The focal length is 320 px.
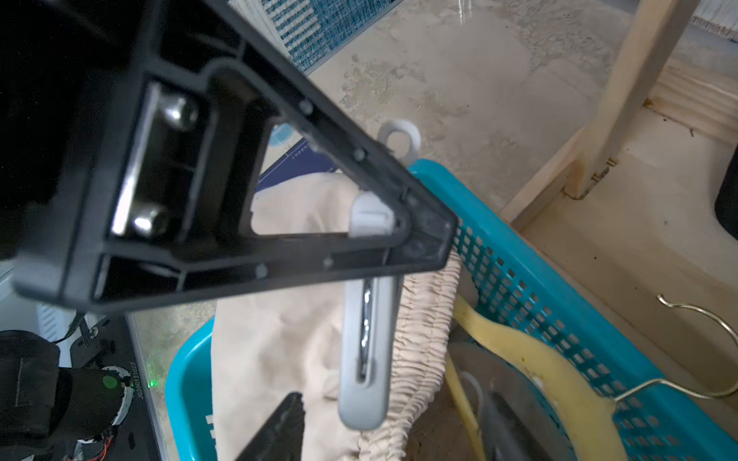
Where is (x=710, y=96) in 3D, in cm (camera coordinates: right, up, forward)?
(31.2, 11.4, 27.1)

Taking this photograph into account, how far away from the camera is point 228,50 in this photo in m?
0.074

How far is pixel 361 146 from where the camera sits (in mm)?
87

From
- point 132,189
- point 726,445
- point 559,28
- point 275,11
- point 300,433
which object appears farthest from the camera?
point 275,11

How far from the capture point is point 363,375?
102 mm

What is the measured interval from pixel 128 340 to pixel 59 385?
0.090 meters

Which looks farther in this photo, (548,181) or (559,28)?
(559,28)

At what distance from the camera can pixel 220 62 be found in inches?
2.80

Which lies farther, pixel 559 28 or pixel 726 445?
pixel 559 28

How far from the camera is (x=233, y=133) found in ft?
0.271

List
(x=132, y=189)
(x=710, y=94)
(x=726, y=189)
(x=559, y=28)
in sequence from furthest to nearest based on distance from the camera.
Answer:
(x=559, y=28)
(x=710, y=94)
(x=726, y=189)
(x=132, y=189)

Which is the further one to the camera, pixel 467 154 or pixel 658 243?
pixel 467 154

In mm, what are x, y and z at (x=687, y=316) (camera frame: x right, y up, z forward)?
(261, -66, 243)

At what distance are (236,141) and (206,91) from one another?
1.5 cm

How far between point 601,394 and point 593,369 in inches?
0.84

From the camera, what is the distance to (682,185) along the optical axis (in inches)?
11.07

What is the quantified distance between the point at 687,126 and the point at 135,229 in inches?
17.35

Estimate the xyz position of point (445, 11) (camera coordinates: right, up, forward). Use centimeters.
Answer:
(11.8, 31.1, 48.4)

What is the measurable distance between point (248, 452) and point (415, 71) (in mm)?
465

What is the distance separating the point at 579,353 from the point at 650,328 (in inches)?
4.46

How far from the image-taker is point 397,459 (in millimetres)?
148

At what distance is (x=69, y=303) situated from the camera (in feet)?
0.230

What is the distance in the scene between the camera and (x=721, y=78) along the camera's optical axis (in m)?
0.267
